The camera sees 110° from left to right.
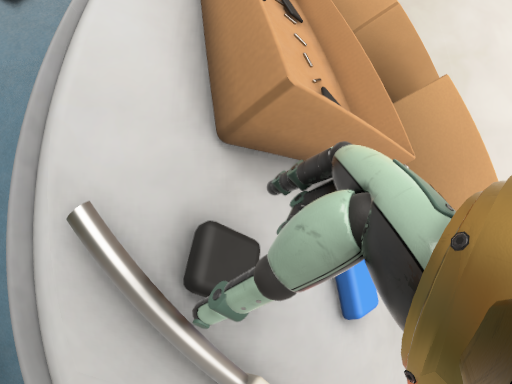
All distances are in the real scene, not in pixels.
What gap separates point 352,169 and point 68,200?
0.497 ft

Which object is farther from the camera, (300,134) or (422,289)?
(300,134)

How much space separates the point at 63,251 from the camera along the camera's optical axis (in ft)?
0.39

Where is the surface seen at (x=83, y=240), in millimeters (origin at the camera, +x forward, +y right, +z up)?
(105, -81, -23)

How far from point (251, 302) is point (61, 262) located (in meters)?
0.11

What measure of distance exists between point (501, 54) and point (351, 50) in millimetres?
1442

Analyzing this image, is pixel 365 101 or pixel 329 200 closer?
pixel 329 200

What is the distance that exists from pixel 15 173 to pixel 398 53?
0.82 meters

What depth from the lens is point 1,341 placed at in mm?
422

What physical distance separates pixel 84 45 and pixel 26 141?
91mm

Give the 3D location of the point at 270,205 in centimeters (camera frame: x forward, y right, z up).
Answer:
(24.2, 1.3, -1.2)

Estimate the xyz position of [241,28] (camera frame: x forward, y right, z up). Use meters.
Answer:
(0.210, -0.013, 0.149)

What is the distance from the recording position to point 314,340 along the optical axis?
218 millimetres

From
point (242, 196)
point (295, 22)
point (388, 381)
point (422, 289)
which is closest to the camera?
point (422, 289)

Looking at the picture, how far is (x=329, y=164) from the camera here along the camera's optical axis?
12.2 centimetres

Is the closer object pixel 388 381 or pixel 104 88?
pixel 104 88

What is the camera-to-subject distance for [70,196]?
0.432ft

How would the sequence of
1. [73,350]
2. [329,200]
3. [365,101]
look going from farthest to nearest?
1. [365,101]
2. [73,350]
3. [329,200]

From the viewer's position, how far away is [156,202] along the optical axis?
0.17 m

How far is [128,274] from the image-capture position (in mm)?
110

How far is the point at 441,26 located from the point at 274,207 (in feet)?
6.25

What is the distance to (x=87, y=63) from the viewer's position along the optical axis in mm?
163

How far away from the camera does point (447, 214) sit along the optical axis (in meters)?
0.06
